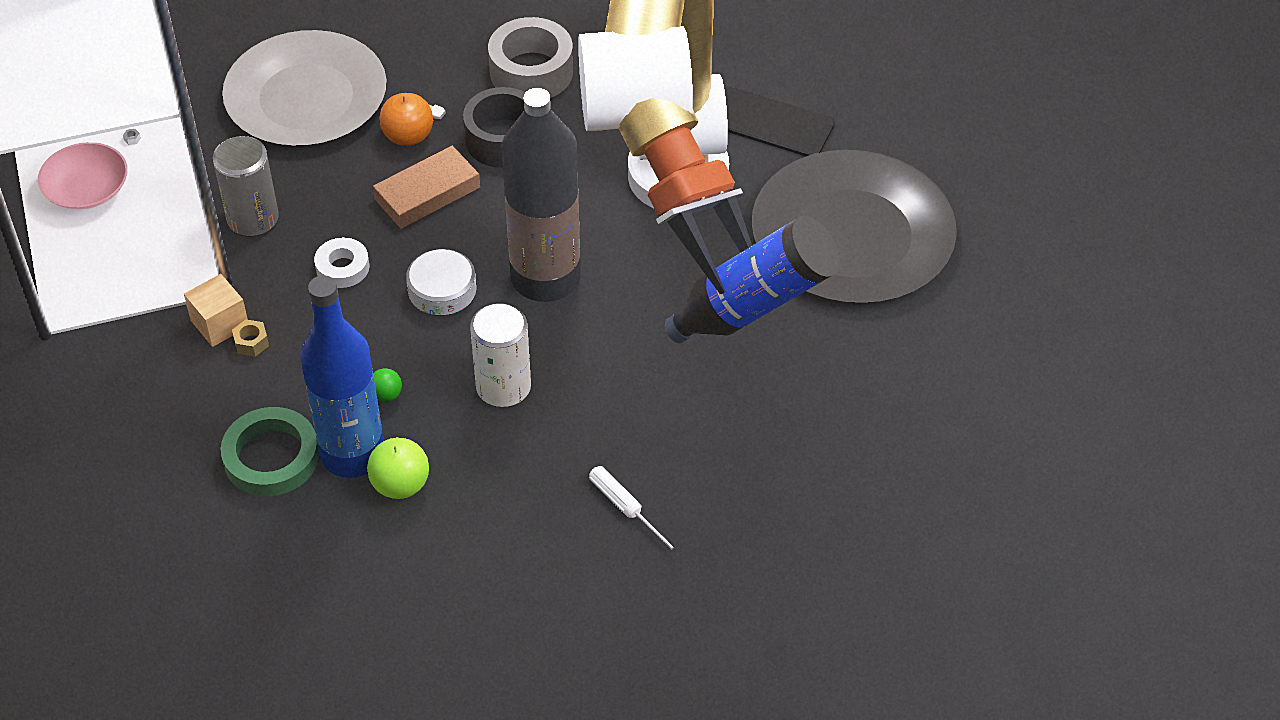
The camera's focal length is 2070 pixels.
Pick the nearer of the box at (x=426, y=186) and the spot at (x=319, y=358).
the spot at (x=319, y=358)
Which of the spot at (x=1097, y=231) and the bottle at (x=339, y=385) is at the front, depth-wise?
the bottle at (x=339, y=385)
What is the depth value of the can at (x=441, y=282)?
2.54 m
Distance from the bottle at (x=339, y=385) to the box at (x=426, y=186)?
0.46 m
I need to know: is the spot at (x=299, y=40) over 1.4 m from the camera?
yes
Estimate depth: the spot at (x=240, y=198).
2.57 m
